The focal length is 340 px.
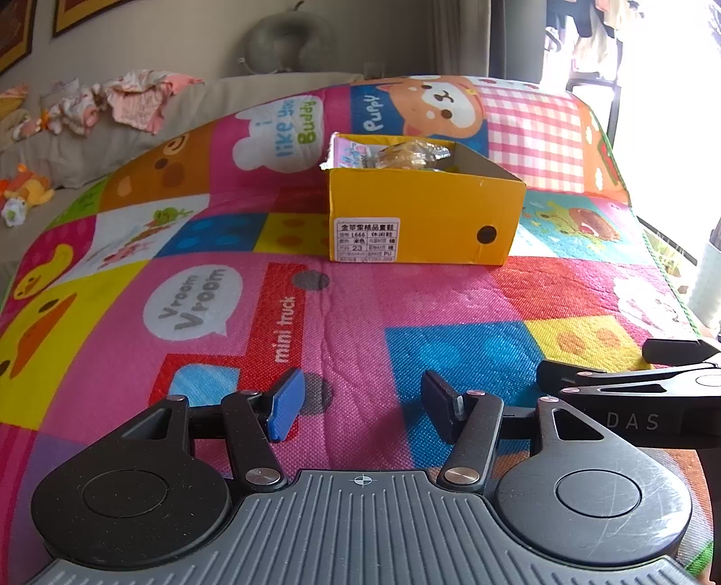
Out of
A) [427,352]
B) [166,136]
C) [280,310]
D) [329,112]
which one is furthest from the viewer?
[166,136]

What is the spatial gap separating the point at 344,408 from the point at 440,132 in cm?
41.1

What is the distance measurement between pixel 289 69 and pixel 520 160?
921 millimetres

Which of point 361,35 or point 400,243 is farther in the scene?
point 361,35

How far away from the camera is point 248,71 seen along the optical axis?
0.95 m

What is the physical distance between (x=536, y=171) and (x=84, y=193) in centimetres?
74.6

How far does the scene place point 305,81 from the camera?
897 mm

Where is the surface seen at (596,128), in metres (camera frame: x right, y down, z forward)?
(0.425, -0.310, 0.445)

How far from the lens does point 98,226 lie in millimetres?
383

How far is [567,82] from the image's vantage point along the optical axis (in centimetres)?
215.5

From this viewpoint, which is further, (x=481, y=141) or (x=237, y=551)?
(x=481, y=141)

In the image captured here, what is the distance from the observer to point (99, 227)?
0.38 m

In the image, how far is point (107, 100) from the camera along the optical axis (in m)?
0.75

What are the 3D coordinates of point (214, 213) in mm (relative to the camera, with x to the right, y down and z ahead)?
(-172, -99, 353)

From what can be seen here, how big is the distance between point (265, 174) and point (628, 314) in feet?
1.49

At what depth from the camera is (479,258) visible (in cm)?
27.3

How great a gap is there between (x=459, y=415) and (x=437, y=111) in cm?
45.3

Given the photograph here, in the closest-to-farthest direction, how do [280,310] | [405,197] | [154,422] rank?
[154,422] < [280,310] < [405,197]

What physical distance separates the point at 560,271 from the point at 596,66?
1.86m

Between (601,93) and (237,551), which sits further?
(601,93)

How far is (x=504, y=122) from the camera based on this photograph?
0.43m

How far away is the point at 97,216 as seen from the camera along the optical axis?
384 mm

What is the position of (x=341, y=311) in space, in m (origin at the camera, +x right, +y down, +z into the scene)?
(-0.014, 0.008, 0.219)
